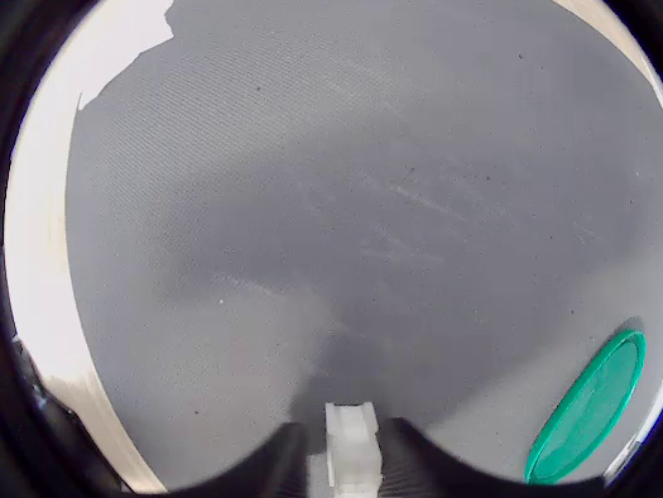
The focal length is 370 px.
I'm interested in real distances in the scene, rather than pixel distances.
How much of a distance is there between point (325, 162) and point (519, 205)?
5.0 centimetres

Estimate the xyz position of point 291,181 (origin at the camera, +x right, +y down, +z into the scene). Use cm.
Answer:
(-0.9, -1.5, 7.7)

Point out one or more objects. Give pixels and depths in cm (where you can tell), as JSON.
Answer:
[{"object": "white terminal", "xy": [354, 455]}, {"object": "green lid", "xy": [587, 408], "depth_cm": 8.9}]

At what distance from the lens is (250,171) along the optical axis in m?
0.076

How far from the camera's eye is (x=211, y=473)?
8.5cm

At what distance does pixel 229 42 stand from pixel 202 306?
0.068 metres

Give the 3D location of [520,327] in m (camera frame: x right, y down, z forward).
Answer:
(0.052, 0.022, 0.084)

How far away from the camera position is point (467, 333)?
0.083 meters

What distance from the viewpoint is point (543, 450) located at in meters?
0.089

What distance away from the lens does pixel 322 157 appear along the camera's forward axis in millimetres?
77

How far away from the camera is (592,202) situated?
8.2cm

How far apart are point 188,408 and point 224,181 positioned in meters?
0.064

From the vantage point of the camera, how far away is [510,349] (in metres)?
0.084

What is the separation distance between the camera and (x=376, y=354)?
3.24 inches

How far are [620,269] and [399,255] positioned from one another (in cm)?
9.2
